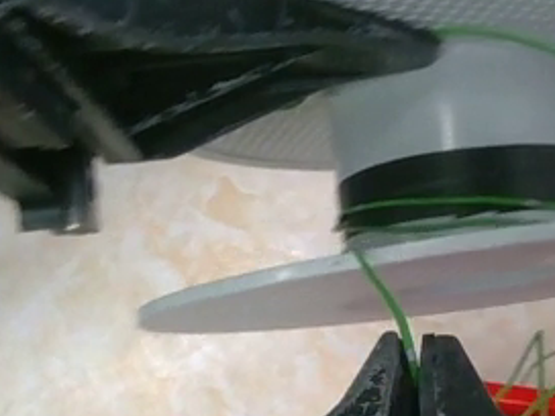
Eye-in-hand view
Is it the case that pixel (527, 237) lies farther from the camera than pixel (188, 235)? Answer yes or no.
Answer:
No
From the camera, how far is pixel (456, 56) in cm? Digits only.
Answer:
22.2
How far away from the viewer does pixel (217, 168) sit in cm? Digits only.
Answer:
59.4
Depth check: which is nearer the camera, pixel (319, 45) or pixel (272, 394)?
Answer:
pixel (319, 45)
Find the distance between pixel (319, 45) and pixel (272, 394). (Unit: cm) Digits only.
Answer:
35.8
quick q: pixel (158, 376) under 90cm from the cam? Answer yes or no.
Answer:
Yes
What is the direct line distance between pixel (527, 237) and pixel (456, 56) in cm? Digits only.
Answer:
7.2
